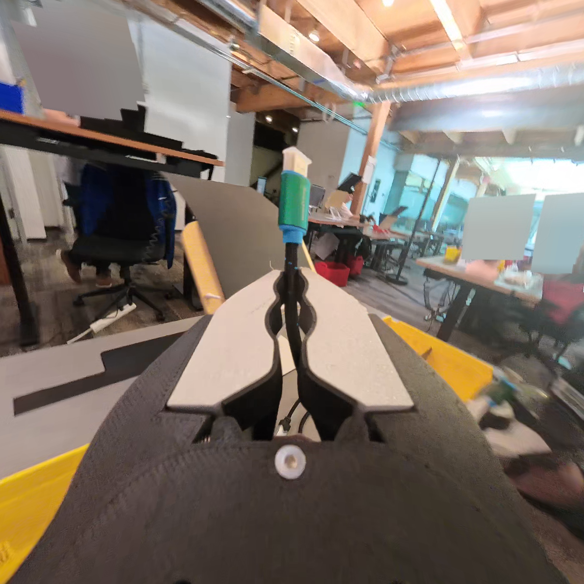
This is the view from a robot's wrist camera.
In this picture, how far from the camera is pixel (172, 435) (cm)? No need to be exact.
Approximately 6 cm.
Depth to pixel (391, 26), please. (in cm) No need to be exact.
Approximately 347 cm.
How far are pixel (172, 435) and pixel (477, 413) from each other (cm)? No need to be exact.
Approximately 34 cm.
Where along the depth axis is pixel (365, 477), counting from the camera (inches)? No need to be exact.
Approximately 2 in.
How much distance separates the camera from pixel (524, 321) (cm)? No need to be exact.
Approximately 223 cm.
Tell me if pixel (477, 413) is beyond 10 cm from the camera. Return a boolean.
True
